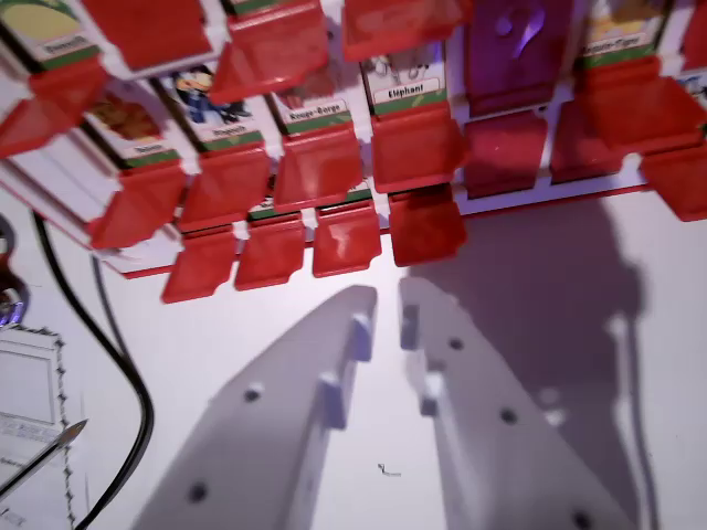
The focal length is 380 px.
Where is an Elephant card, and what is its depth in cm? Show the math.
Location: (405, 88)
Opposite edges: (368, 89), (444, 71)
Size in the image = sqrt((444 - 368)^2 + (89 - 71)^2) = 78 px
True size: about 2.4 cm
Depth = focal length * true size / size in the image = 380 * 2.4 / 78 = 11.7 cm
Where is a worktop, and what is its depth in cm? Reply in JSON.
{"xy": [531, 366], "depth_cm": 17.6}
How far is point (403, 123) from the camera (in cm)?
12.4
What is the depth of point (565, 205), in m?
0.16
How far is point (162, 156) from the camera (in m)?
0.14
